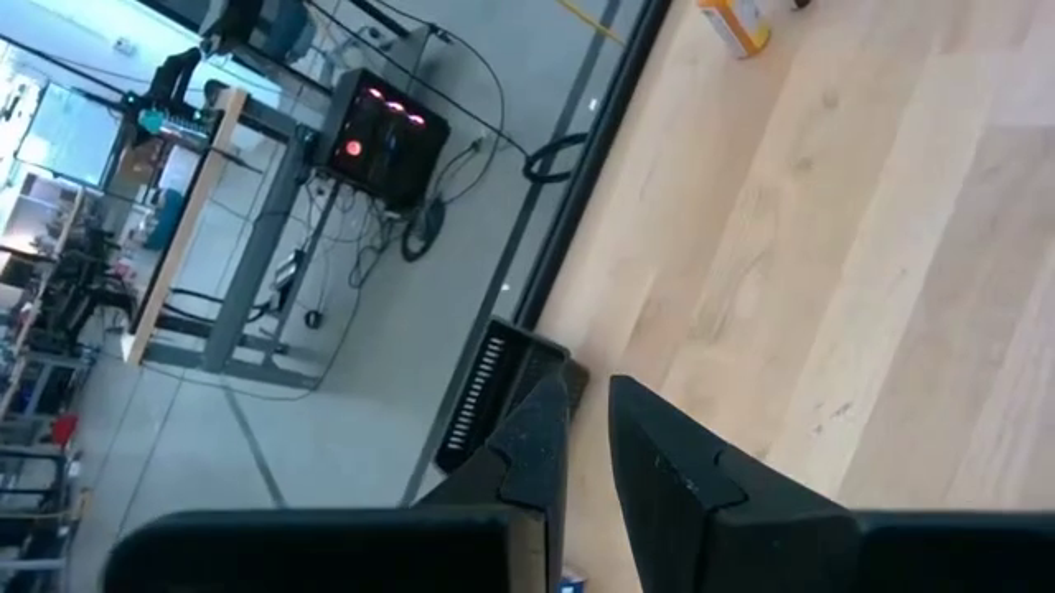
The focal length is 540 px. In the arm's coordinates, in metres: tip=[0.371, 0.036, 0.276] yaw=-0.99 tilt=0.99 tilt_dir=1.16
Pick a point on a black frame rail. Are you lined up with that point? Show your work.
Black frame rail: at (579, 182)
Spot straight below the gripper: (868, 489)
Offset right in the picture ≈ -0.184 m
Offset up in the picture ≈ 0.303 m
Picture right, in the arm's axes = (cos(yaw), sin(yaw)) = (cos(-0.99), sin(-0.99)) = (0.549, -0.836)
Picture up, in the arm's axes = (-sin(yaw), cos(yaw)) = (0.836, 0.549)
Move = offset right · picture right + offset up · picture up = -0.184 · (0.549, -0.836) + 0.303 · (0.836, 0.549) = (0.152, 0.320) m
Target = tip + move = (0.371, 0.036) + (0.152, 0.320) = (0.523, 0.356) m
Length of the move = √(0.152² + 0.320²) = 0.354 m
Lined up (within 0.02 m)? 0.354 ≥ 0.02, so no
